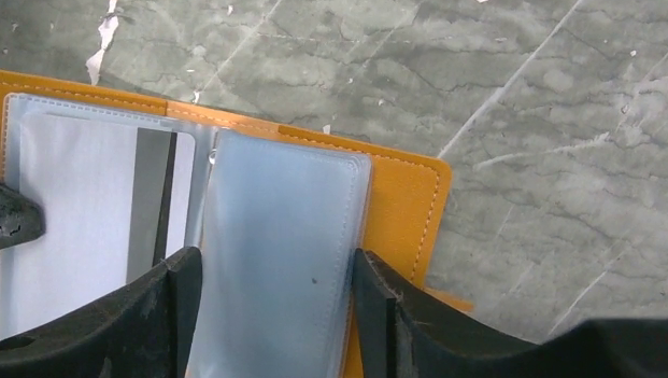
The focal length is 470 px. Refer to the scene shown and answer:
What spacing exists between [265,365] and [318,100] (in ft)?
0.318

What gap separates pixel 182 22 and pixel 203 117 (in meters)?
0.033

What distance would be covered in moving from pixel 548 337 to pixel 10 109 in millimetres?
204

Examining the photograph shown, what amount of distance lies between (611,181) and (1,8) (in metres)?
0.224

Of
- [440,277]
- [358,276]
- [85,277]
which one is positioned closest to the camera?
[358,276]

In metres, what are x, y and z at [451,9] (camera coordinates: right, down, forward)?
(0.039, -0.060, 0.161)

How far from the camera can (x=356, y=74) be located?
16.4cm

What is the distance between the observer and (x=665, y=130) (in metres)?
0.171

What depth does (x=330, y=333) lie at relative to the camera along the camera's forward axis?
0.528 feet

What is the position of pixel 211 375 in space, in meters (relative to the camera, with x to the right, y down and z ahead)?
(-0.047, 0.071, 0.173)

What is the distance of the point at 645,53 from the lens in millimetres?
167

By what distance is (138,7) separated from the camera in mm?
157

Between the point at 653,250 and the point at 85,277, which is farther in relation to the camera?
the point at 653,250

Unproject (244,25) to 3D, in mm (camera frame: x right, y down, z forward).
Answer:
(-31, -56, 159)

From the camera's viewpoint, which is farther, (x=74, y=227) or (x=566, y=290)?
(x=566, y=290)

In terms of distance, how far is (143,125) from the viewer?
0.500 feet

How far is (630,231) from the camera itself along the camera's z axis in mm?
177

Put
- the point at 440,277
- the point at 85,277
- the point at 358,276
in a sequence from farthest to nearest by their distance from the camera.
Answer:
the point at 440,277 > the point at 85,277 > the point at 358,276

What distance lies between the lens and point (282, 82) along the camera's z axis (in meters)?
0.163

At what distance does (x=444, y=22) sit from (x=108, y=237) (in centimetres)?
13.6

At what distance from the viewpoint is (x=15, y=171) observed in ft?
0.463

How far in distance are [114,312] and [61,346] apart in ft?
0.059

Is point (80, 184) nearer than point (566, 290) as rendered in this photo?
Yes
